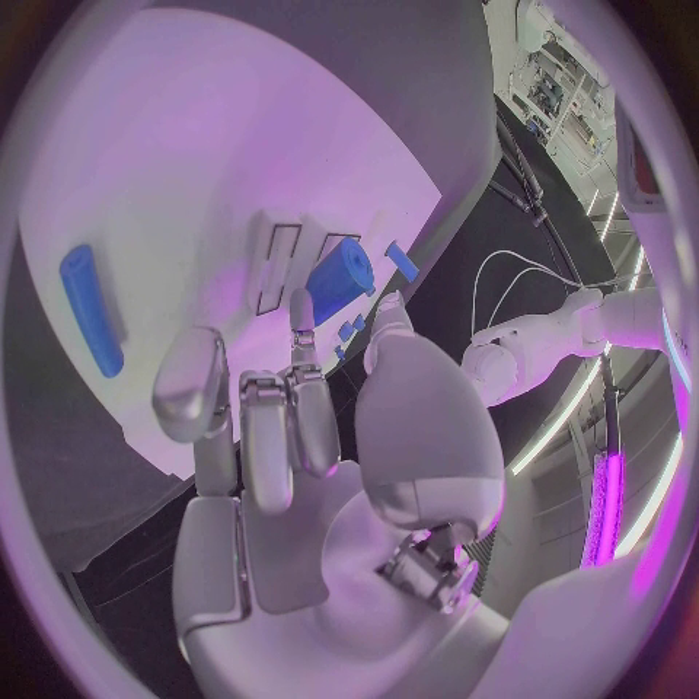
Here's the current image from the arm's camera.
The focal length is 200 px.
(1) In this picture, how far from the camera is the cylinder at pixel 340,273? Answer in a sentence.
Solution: It's 114 millimetres away.
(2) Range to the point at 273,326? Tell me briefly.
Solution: Close to 165 millimetres.
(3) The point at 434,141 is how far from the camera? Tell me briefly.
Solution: 138 millimetres or so.
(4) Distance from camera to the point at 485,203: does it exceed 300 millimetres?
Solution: Yes.
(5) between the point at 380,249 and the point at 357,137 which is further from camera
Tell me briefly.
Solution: the point at 380,249
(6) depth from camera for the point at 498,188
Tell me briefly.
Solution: Roughly 430 millimetres from the viewpoint.
